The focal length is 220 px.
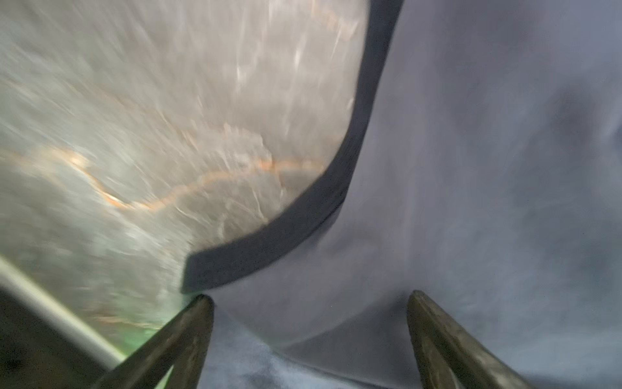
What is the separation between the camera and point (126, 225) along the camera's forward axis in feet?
0.362

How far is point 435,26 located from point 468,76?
0.076 feet

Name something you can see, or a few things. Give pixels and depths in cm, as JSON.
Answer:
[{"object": "cloth", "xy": [471, 169], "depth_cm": 9.1}]

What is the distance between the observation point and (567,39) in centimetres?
8.2

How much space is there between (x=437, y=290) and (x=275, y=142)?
97 millimetres

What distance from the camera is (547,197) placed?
8.7 cm

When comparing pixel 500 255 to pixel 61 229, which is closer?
pixel 500 255

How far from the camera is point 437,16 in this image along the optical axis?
3.43 inches

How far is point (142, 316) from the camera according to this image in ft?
0.377

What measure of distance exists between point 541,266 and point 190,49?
0.176 m

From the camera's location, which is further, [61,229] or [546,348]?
[61,229]

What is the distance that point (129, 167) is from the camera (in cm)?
10.7

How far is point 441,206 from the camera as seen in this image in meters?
0.095

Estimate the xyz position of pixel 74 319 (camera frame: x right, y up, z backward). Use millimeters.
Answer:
(-128, -67, -118)

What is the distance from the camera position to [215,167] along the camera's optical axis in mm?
104

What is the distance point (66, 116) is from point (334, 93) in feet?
0.434

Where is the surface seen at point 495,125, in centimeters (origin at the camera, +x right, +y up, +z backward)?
(7.6, 2.4, -8.8)
